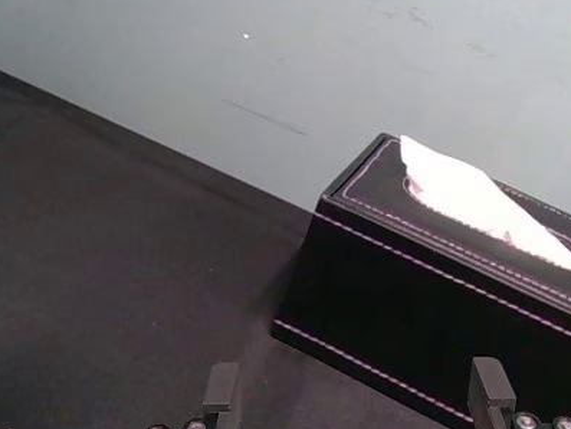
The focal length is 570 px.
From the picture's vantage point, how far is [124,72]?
2.560ft

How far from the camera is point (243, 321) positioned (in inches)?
12.97

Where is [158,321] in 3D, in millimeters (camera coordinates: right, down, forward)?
(-68, 58, 312)

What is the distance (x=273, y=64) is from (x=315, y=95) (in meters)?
0.065

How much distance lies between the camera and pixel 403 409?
0.305m

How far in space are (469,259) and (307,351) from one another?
109mm

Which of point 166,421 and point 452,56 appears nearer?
point 166,421

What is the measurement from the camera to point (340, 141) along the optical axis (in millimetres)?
696

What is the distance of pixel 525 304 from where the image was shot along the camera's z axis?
25.5 centimetres

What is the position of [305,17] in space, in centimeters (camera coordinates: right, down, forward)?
(2.4, -22.9, 65.5)

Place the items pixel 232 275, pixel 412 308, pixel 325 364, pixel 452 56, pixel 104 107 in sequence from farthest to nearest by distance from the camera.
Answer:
pixel 104 107, pixel 452 56, pixel 232 275, pixel 325 364, pixel 412 308

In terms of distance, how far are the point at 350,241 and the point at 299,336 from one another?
2.77 inches

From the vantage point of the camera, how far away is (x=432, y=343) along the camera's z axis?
0.931 ft

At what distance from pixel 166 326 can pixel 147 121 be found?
537 millimetres

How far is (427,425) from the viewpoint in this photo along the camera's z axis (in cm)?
30.0

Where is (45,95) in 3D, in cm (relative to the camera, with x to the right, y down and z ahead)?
(-20.6, -10.2, 49.4)

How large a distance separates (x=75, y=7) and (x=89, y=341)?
621 mm

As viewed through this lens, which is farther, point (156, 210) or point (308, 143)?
point (308, 143)

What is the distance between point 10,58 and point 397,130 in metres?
0.581

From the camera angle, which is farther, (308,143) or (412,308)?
(308,143)

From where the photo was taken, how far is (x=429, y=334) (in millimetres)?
283

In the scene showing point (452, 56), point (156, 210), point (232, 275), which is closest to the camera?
point (232, 275)

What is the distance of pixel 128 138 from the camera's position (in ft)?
1.551
